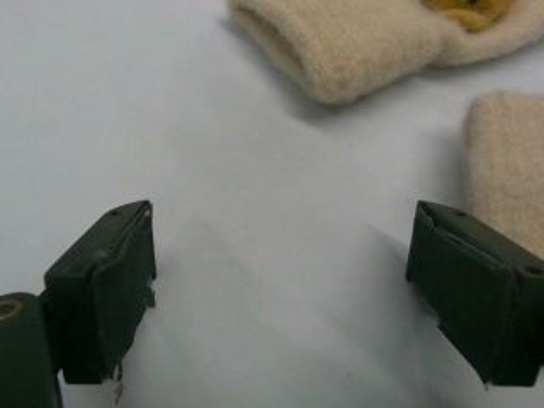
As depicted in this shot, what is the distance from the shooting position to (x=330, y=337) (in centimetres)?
9.8

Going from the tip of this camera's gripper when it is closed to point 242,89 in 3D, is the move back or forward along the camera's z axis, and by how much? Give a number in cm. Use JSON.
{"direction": "forward", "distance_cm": 2.8}

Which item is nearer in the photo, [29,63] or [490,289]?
[490,289]

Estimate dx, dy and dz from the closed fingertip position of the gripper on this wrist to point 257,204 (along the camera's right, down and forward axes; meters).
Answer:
(-0.007, -0.006, 0.004)

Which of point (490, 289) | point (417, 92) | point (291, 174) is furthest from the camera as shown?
point (417, 92)

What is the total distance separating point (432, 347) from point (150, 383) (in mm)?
73

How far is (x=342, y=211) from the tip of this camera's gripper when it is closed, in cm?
2.0

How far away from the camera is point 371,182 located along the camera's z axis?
12.3 centimetres

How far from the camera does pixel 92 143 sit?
12.5cm

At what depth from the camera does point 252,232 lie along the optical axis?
112mm

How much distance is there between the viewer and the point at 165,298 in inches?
3.97

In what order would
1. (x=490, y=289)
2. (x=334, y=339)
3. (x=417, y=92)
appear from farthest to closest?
(x=417, y=92), (x=334, y=339), (x=490, y=289)

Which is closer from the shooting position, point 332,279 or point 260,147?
point 332,279

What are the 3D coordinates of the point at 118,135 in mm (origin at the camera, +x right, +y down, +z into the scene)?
(-54, -24, 127)

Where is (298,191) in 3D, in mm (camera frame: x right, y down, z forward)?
(8, -4, 120)

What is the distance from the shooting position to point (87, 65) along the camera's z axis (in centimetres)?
14.3

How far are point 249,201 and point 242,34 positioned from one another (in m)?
0.08

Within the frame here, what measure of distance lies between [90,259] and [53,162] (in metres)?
0.07

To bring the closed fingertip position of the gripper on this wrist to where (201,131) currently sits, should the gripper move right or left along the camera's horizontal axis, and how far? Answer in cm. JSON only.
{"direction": "left", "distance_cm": 2.7}

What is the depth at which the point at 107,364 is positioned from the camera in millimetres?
64

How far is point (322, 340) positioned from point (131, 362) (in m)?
0.05

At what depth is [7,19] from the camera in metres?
0.15

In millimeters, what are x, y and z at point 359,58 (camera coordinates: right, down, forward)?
(28, -48, 122)

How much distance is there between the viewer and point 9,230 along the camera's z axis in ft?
0.35

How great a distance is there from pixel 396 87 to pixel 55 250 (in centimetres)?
13.3

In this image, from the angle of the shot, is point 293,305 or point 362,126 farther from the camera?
point 362,126

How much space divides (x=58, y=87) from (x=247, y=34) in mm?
79
